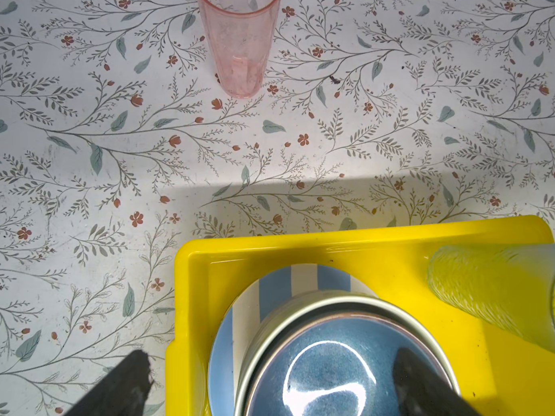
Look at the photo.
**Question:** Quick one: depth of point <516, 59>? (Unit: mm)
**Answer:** 440 mm

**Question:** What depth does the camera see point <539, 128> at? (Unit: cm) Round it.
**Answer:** 42 cm

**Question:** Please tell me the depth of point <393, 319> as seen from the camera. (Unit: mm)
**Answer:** 186 mm

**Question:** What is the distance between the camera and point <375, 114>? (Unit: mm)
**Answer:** 393 mm

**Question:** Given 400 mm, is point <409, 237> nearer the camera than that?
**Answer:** yes

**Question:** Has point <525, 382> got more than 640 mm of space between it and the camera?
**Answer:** no

